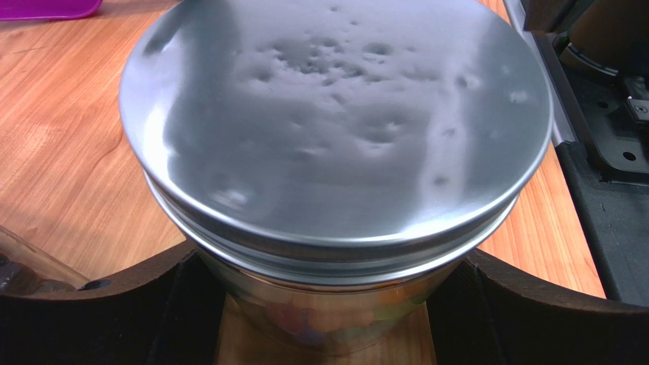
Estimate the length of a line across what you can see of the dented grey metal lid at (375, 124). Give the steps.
Actual span: about 7.5 cm
Edges: (123, 124), (550, 124)
Span in pixels = 550 - 123 = 427 px
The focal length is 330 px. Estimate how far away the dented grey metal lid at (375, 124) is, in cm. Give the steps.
Distance = focal length * actual span / span in pixels = 330 * 7.5 / 427 = 5.8 cm
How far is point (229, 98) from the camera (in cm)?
6.1
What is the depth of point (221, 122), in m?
0.058
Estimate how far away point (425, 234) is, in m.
0.048
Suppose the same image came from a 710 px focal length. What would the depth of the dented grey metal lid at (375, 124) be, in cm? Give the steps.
Distance = focal length * actual span / span in pixels = 710 * 7.5 / 427 = 12.5 cm
